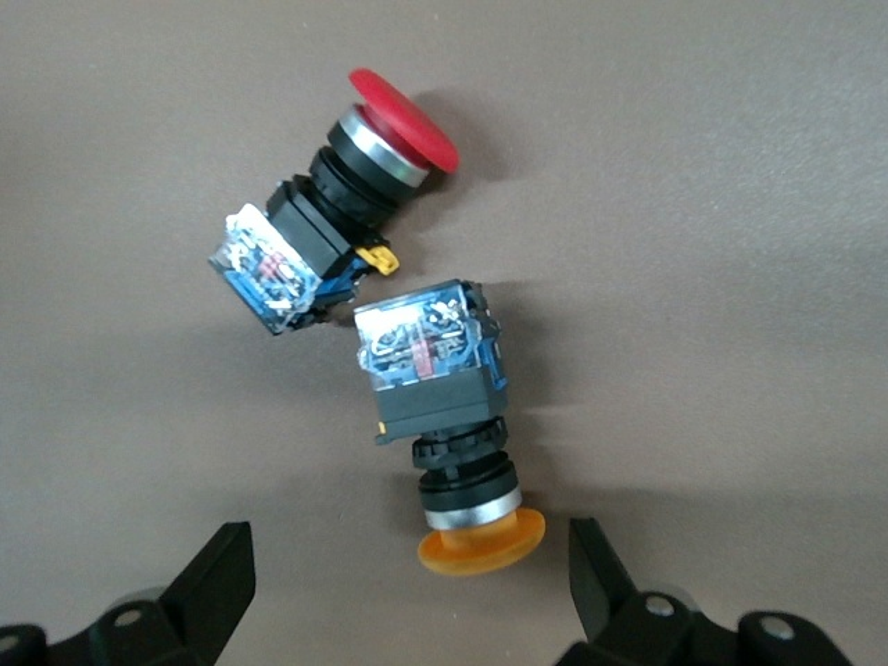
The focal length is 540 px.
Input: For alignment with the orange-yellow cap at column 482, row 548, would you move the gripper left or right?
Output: Right
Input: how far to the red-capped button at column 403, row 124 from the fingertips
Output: 4.6 in
